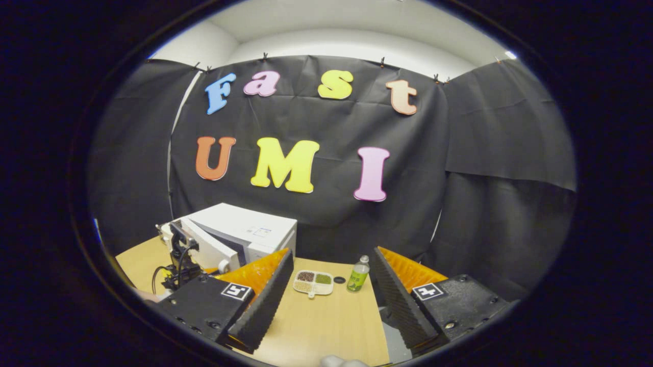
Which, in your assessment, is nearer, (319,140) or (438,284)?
(438,284)

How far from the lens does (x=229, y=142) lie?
821 mm

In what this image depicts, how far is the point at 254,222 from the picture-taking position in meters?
0.603

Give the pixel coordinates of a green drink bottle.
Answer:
(358,274)

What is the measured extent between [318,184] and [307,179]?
64 millimetres

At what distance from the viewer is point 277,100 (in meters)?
0.786

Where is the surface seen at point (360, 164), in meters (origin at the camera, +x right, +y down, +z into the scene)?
(0.158, -0.127, 0.807)

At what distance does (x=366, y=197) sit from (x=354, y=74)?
0.830 m

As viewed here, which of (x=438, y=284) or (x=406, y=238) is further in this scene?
(x=406, y=238)

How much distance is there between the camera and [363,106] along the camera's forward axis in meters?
0.773

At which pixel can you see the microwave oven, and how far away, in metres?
(255,232), 0.521 metres

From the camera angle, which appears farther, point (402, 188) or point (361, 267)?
point (402, 188)

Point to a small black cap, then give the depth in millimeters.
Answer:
[338,279], 589 millimeters

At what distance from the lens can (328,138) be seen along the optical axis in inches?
32.37

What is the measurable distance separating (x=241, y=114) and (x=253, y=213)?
2.213 feet

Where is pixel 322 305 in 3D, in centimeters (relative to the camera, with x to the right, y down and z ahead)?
(-2.5, 47.4, 43.2)

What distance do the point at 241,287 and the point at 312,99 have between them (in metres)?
0.950

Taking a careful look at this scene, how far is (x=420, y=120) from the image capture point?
72.7 centimetres

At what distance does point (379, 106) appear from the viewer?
76.0 cm

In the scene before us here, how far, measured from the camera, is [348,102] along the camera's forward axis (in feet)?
2.545
